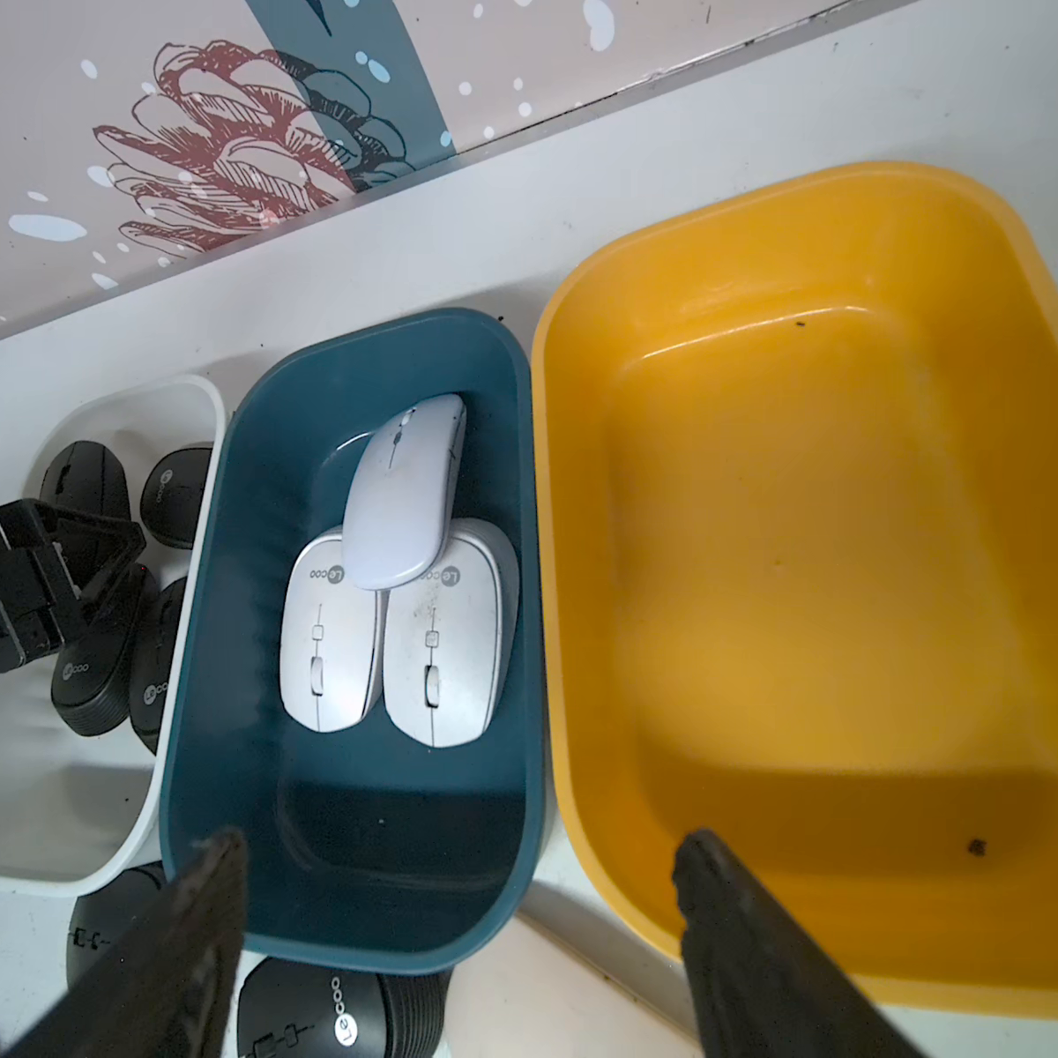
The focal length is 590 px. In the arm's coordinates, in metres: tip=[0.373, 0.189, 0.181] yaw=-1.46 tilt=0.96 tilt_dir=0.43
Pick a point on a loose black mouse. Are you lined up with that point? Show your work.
Loose black mouse: pixel (344, 1012)
Spot straight below the gripper: (609, 839)
Error right in the picture ≈ -0.111 m
Error up in the picture ≈ -0.058 m
Picture right, in the arm's axes = (cos(yaw), sin(yaw)) = (cos(-1.46), sin(-1.46)) = (0.111, -0.994)
Picture up, in the arm's axes = (-sin(yaw), cos(yaw)) = (0.994, 0.111)
Move = error right × picture right + error up × picture up = -0.111 × (0.111, -0.994) + (-0.058) × (0.994, 0.111) = (-0.070, 0.104) m
Target = tip + move = (0.373, 0.189) + (-0.070, 0.104) = (0.303, 0.293) m
Distance to move = √((-0.070)² + 0.104²) = 0.125 m
Lined up (within 0.02 m)? 0.125 ≥ 0.02, so no
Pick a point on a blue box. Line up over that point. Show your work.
Blue box: pixel (241, 585)
Spot straight below the gripper: (609, 839)
Error right in the picture ≈ -0.176 m
Error up in the picture ≈ 0.104 m
Picture right, in the arm's axes = (cos(yaw), sin(yaw)) = (cos(-1.46), sin(-1.46)) = (0.111, -0.994)
Picture up, in the arm's axes = (-sin(yaw), cos(yaw)) = (0.994, 0.111)
Move = error right × picture right + error up × picture up = -0.176 × (0.111, -0.994) + 0.104 × (0.994, 0.111) = (0.084, 0.186) m
Target = tip + move = (0.373, 0.189) + (0.084, 0.186) = (0.457, 0.375) m
Distance to move = √(0.084² + 0.186²) = 0.204 m
Already lined up (within 0.02 m)? 0.204 ≥ 0.02, so no
